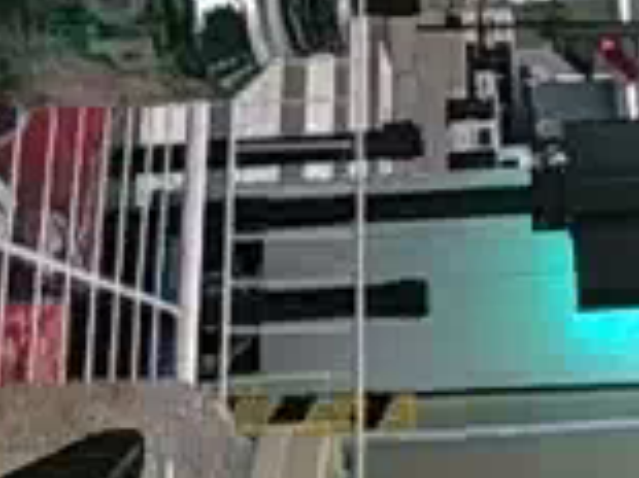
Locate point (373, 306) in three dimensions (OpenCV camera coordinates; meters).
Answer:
(0.107, 0.128, 1.723)

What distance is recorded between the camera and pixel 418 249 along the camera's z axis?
2.24 meters

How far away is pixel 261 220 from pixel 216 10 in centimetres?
121.7

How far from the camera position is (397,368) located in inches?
86.15

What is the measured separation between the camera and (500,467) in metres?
2.06

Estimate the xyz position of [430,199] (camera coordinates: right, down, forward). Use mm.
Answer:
(184, -64, 1451)

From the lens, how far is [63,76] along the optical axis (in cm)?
33.3

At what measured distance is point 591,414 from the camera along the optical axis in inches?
80.62

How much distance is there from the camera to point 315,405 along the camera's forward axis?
7.180 ft

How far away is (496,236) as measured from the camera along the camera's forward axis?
2.19 m

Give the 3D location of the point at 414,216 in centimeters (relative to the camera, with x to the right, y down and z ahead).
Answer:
(15.8, -3.7, 146.0)

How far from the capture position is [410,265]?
87.91 inches

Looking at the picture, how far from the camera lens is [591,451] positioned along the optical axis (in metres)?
2.00

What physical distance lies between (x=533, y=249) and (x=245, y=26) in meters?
1.93
